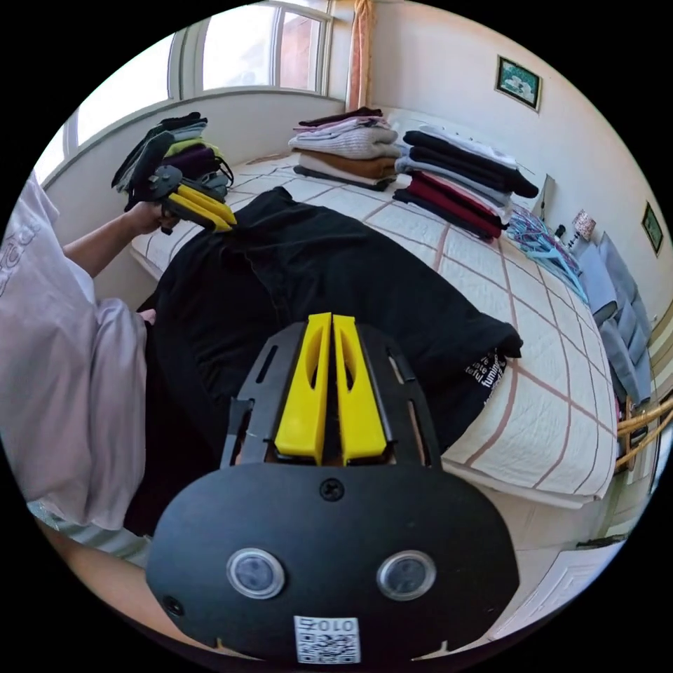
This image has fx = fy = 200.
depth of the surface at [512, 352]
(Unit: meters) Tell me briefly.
The camera sees the surface at [512, 352] at a depth of 0.24 m.
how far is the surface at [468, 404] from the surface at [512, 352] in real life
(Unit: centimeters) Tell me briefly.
The distance from the surface at [512, 352] to the surface at [468, 404] is 13 cm.
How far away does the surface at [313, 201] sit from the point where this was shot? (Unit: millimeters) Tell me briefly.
The depth of the surface at [313, 201] is 471 mm.
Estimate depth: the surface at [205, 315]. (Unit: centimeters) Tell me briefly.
The surface at [205, 315] sits 28 cm from the camera.
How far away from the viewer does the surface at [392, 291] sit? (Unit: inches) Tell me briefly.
The surface at [392, 291] appears at a camera distance of 10 in.
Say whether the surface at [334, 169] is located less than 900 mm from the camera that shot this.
yes
